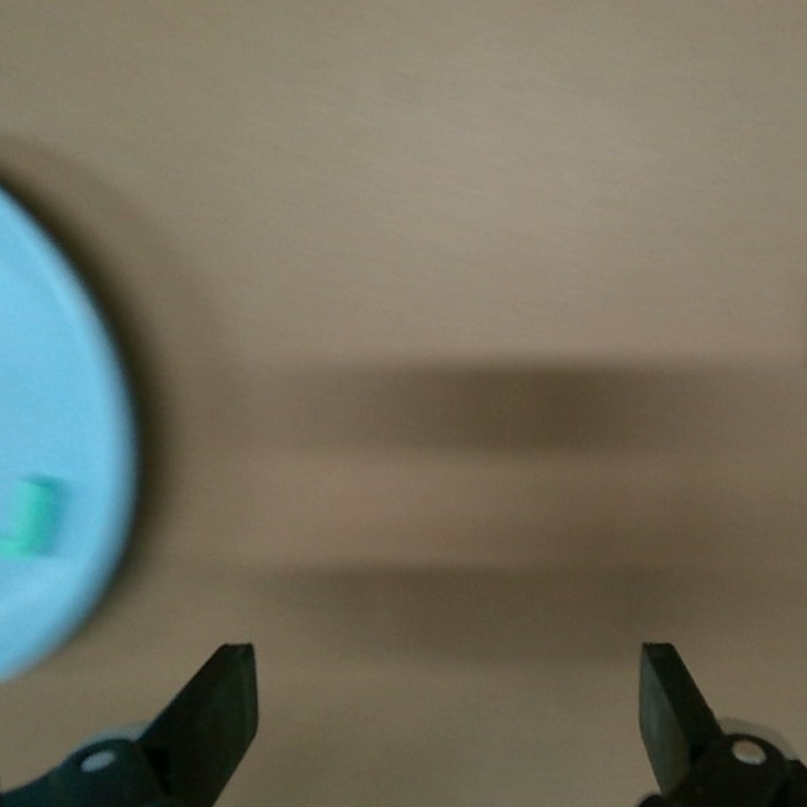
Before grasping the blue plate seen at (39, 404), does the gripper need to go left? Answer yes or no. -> yes
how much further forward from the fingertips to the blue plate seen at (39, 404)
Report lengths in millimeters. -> Approx. 61 mm.
